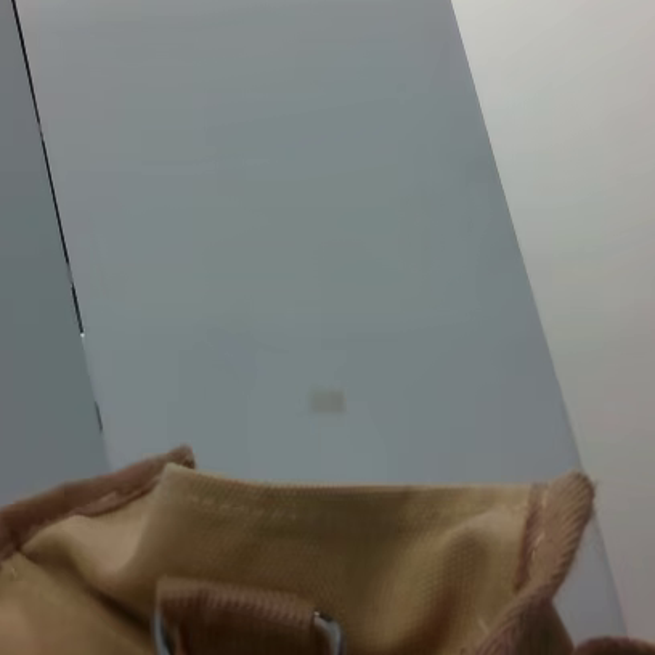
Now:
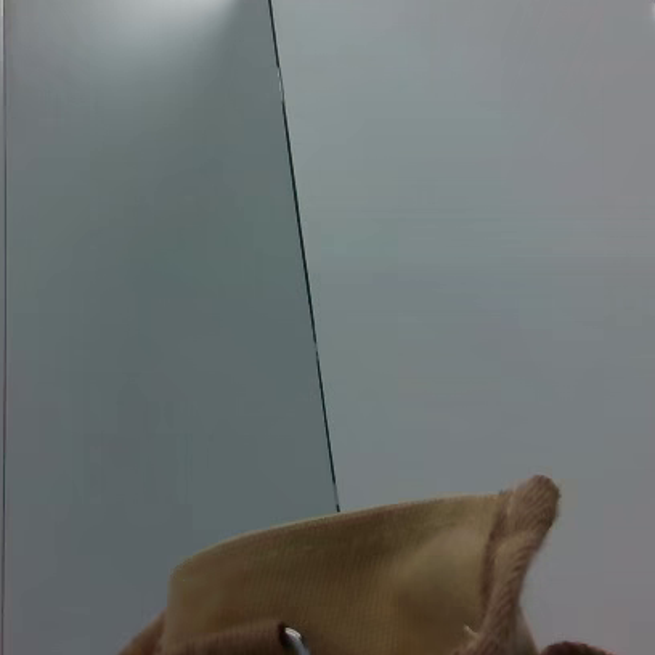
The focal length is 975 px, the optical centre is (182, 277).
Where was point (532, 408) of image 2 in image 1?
[257, 154]
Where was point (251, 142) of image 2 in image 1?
out of view
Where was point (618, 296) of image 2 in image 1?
[336, 33]
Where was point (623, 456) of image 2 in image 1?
[342, 194]
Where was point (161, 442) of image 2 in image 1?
out of view
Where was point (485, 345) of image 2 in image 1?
[210, 93]
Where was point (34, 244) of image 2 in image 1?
out of view
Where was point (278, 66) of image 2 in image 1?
out of view
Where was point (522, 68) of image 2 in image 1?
out of view
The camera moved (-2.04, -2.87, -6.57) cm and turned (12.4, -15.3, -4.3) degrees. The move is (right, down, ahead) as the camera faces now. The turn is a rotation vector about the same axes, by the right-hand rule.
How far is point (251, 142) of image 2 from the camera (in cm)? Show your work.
Match in image 1: out of view, so can't triangulate
Estimated depth ≈ 99.3 cm
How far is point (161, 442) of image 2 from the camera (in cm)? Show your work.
Match in image 1: out of view, so can't triangulate
Estimated depth ≈ 74.2 cm
